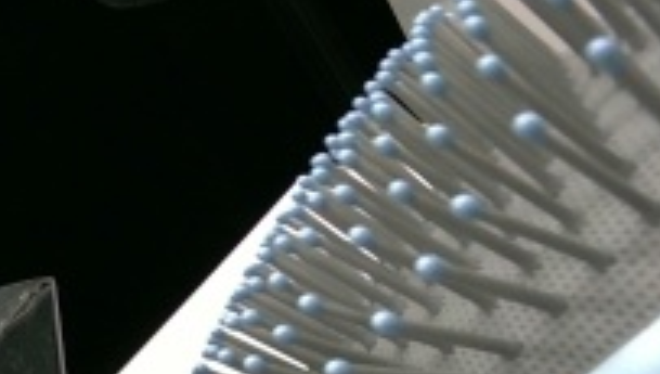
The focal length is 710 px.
please estimate depth for the surface at x=86, y=128
I need it in meters. -> 1.38m
Checking: how far is the surface at x=121, y=24 from my camera right now (meters)? -> 1.44m
Let me know the depth of the surface at x=134, y=252. I need it in meters. -> 1.41m
What depth would a depth sensor at the camera report for the surface at x=128, y=73 (meters)? -> 1.43m
Camera distance of the surface at x=134, y=167 (meters)? -> 1.43m
